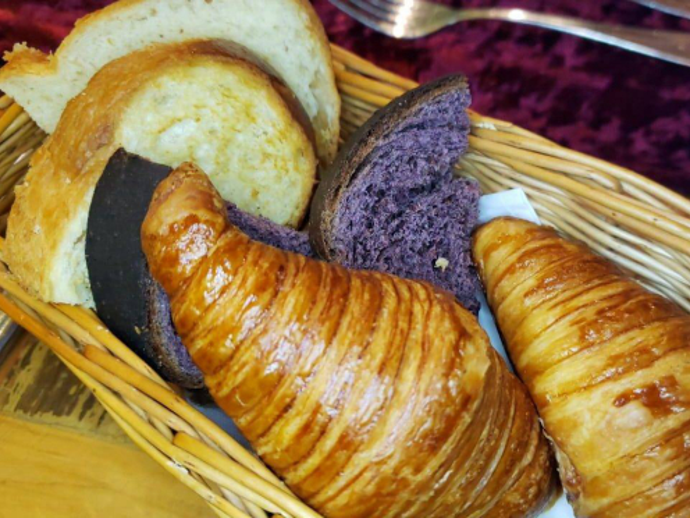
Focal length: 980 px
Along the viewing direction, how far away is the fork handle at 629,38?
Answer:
Roughly 43.2 cm.
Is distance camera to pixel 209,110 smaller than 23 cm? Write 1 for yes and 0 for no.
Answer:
0
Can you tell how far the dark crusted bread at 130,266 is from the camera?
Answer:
Roughly 27.7 cm.
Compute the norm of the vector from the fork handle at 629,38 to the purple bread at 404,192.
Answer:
Roughly 16.8 cm.
